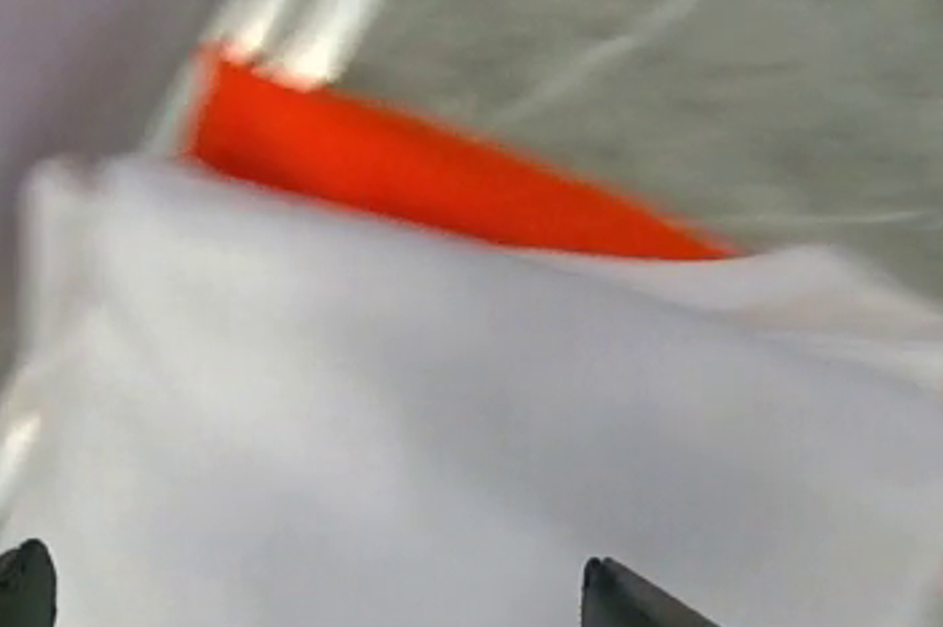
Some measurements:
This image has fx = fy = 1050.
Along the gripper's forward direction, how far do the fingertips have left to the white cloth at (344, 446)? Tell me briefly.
85 mm along the approach axis.
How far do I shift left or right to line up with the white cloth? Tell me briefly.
2 mm right to line up with the white cloth.
